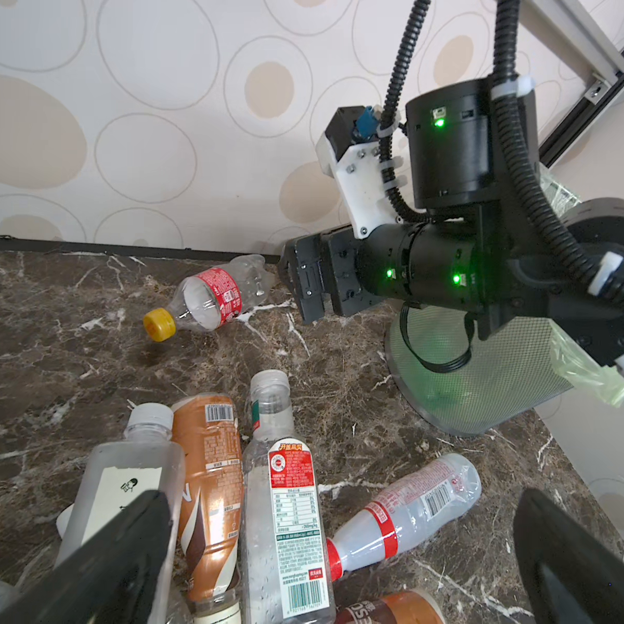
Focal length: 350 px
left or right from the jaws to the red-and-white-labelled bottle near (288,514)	Left
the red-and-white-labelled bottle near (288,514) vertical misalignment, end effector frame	Down: 0.175 m
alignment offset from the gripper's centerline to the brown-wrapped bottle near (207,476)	Left: 0.101 m, then down: 0.141 m
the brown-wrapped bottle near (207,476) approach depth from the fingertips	0.130 m
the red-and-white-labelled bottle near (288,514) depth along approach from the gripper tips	0.123 m
